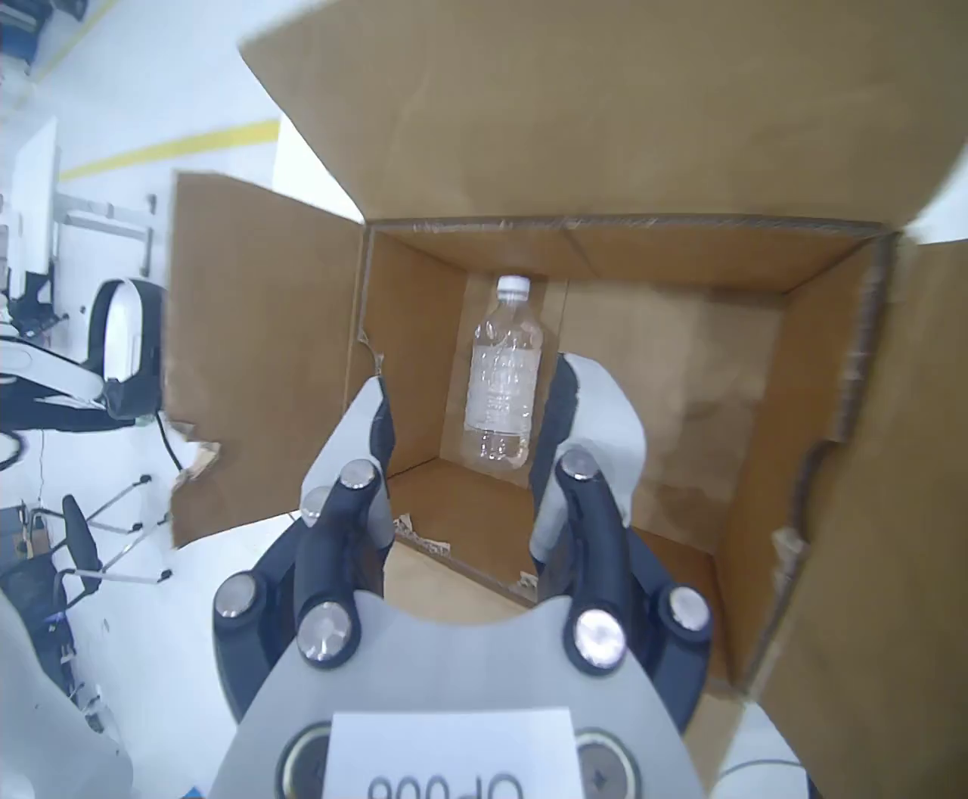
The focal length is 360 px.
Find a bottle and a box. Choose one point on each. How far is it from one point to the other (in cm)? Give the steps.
Bottle: at (501, 377), depth ≈ 34.1 cm
Box: at (606, 113), depth ≈ 13.9 cm
Offset across the image ≈ 10.4 cm
Depth offset = 34.1 - 13.9 = 20.2 cm
Total distance = √(offset across the image² + depth offset²) = √(10.4² + 20.2²) = 22.7 cm
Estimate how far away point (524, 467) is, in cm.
38.6
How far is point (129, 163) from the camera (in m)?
2.157
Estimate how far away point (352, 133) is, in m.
0.200
